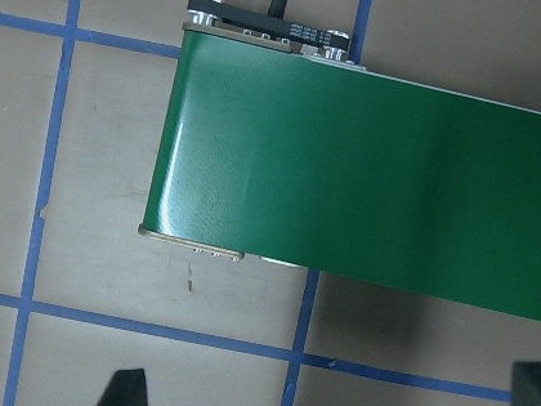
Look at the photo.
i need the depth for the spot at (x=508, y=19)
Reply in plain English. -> It's roughly 48.3 cm from the lens.
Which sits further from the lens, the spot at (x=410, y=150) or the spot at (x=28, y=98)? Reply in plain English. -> The spot at (x=28, y=98).
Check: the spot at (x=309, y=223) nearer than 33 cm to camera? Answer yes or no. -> No.
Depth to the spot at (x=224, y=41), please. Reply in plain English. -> The camera is 42.2 cm from the spot at (x=224, y=41).
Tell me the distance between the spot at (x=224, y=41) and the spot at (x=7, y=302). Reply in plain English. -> About 30.0 cm apart.
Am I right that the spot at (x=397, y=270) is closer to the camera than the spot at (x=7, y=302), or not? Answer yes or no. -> Yes.
